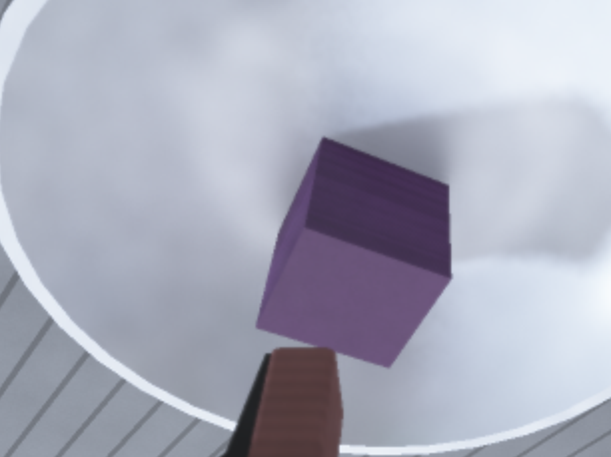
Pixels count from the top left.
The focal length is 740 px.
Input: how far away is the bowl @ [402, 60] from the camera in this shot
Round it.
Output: 5 in.
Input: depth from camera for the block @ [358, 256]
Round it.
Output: 5 in.
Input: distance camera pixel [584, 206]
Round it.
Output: 5 in.
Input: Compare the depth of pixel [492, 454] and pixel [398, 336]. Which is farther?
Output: Pixel [492, 454].
